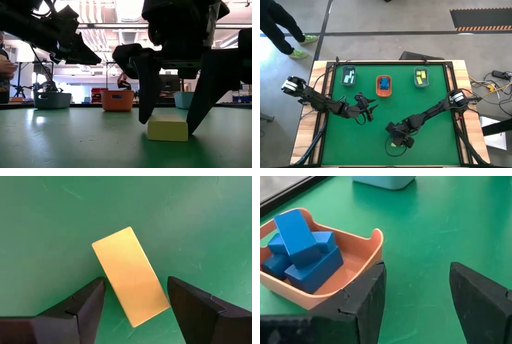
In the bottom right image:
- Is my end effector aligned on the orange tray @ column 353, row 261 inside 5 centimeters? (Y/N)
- N.
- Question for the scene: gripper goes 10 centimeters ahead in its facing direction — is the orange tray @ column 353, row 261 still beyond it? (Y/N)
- Y.
